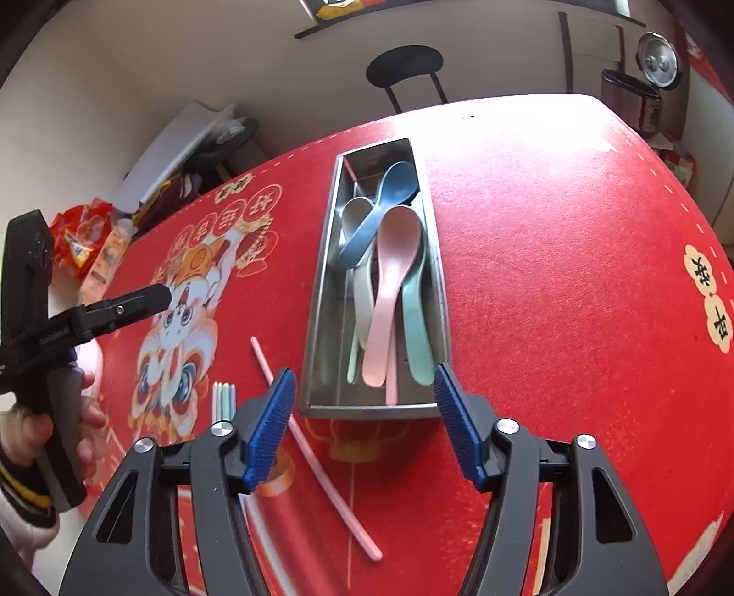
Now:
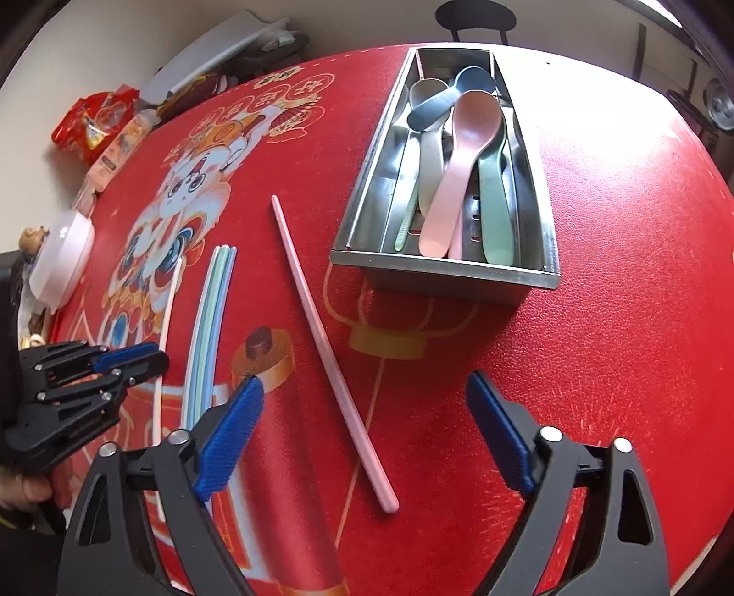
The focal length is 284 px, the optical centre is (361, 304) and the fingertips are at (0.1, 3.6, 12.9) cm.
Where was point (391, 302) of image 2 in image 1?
[351, 425]
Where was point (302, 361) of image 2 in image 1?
[299, 470]
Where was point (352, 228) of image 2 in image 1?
[309, 384]
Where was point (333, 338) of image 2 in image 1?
[317, 453]
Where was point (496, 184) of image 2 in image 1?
[415, 316]
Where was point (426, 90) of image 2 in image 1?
[355, 211]
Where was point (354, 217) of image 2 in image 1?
[309, 373]
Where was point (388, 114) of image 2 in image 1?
[323, 252]
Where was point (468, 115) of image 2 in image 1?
[391, 237]
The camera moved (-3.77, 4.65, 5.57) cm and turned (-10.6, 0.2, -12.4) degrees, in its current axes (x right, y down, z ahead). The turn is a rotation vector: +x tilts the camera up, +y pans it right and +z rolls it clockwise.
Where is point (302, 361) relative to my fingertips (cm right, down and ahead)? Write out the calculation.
In image 1: (299, 470)
Lens distortion: too large to triangulate
Depth ≈ 15.0 cm
Right of the camera = (x − centre x) × depth ÷ focal length = (302 − 361) × 15.0 ÷ 284 = -3.1 cm
Down from the camera = (y − centre y) × depth ÷ focal length = (361 − 304) × 15.0 ÷ 284 = 3.0 cm
From the fingertips = (right, down, depth) − fingertips = (-3.1, 3.0, 15.0) − (0.1, 3.6, 12.9) = (-3.2, -0.6, 2.1) cm
Between the fingers? no
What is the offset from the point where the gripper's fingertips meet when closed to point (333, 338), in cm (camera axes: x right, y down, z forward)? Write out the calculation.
In image 1: (317, 453)
Lens distortion: too large to triangulate
Depth ≈ 15.0 cm
Right of the camera = (x − centre x) × depth ÷ focal length = (333 − 361) × 15.0 ÷ 284 = -1.5 cm
Down from the camera = (y − centre y) × depth ÷ focal length = (338 − 304) × 15.0 ÷ 284 = 1.8 cm
From the fingertips = (right, down, depth) − fingertips = (-1.5, 1.8, 15.0) − (0.1, 3.6, 12.9) = (-1.6, -1.8, 2.1) cm
Between the fingers? no
